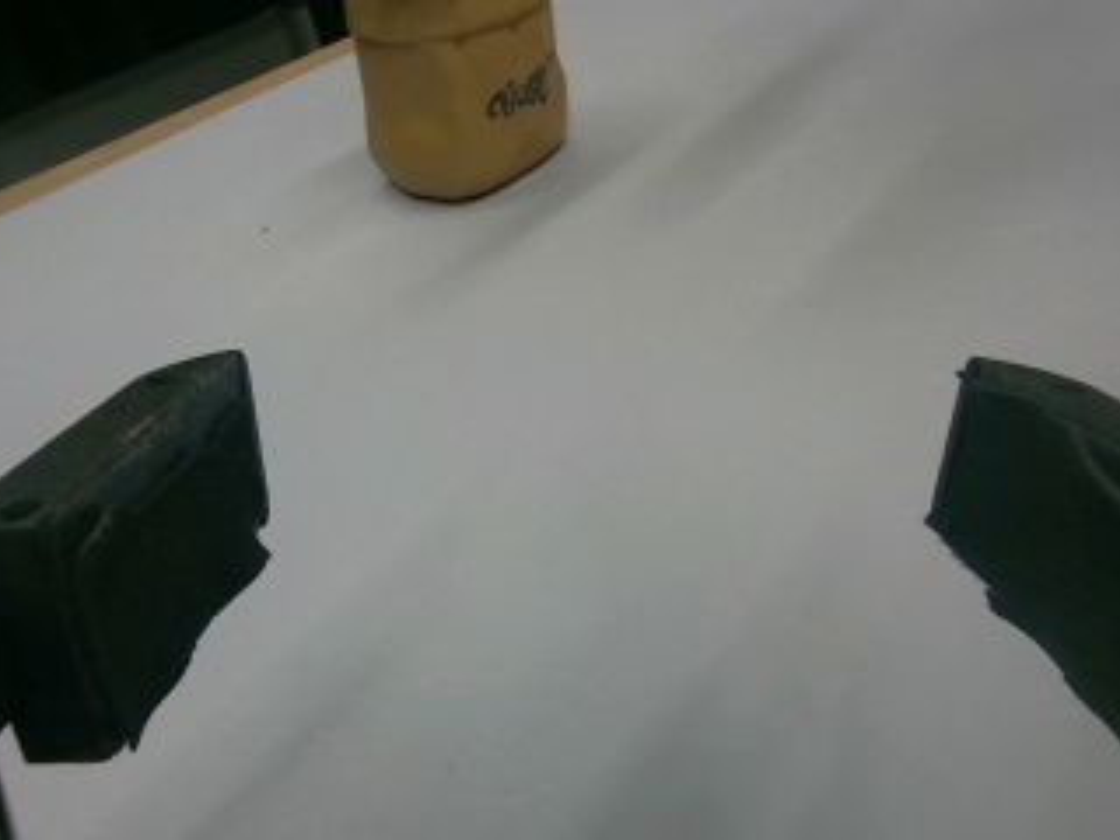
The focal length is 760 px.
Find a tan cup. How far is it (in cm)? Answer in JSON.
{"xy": [456, 89], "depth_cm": 27.2}
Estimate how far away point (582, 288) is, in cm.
24.8
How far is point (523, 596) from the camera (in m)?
0.17
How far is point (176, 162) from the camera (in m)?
0.38
